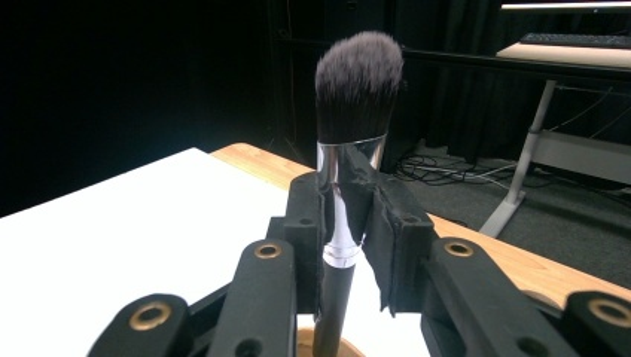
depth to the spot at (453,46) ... 173.0 cm
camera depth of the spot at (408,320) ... 27.6 cm
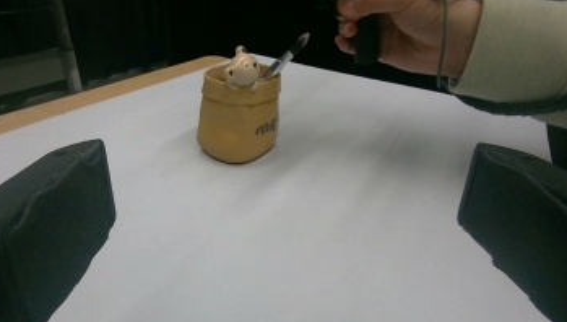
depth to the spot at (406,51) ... 34.4 cm
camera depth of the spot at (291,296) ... 21.5 cm
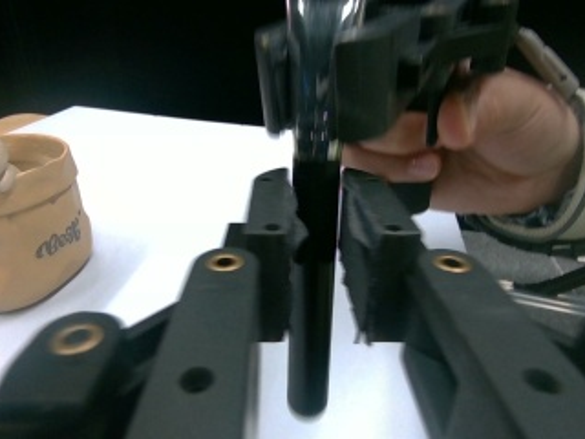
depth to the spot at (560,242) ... 23.9 cm
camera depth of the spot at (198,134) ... 50.3 cm
